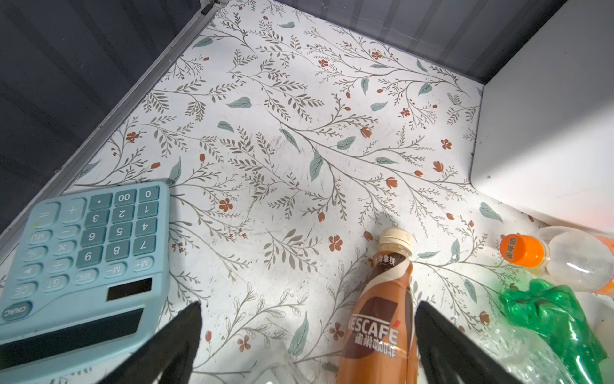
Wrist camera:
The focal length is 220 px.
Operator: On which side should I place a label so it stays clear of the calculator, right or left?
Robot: right
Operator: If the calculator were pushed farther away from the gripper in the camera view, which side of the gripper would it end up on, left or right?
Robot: left
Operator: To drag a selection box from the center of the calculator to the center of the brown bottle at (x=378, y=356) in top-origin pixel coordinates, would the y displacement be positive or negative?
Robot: positive
